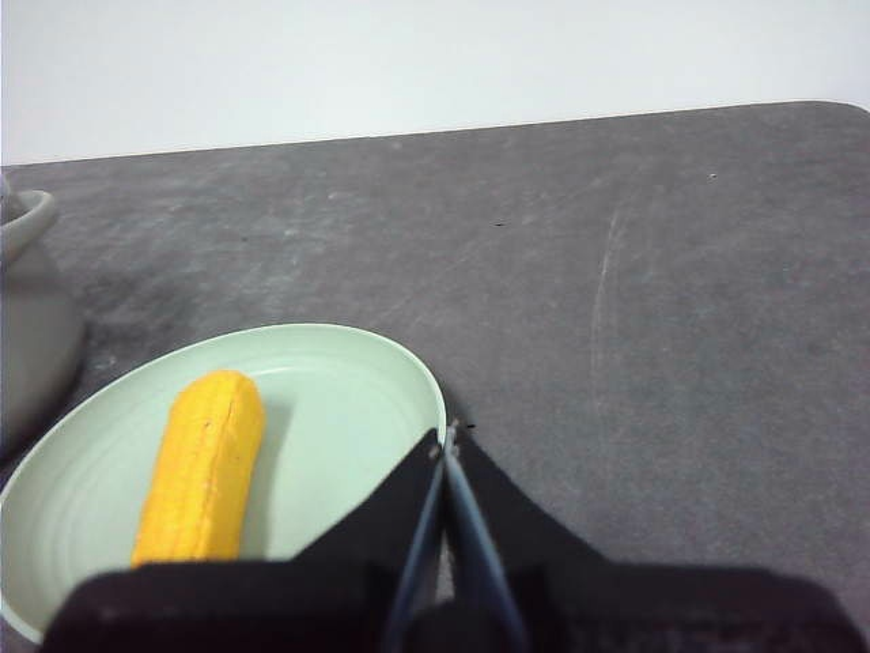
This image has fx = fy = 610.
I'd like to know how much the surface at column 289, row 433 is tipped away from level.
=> approx. 1°
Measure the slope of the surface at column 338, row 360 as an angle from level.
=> approx. 36°
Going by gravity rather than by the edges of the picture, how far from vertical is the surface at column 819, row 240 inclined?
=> approx. 90°
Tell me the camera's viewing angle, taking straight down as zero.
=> approx. 57°
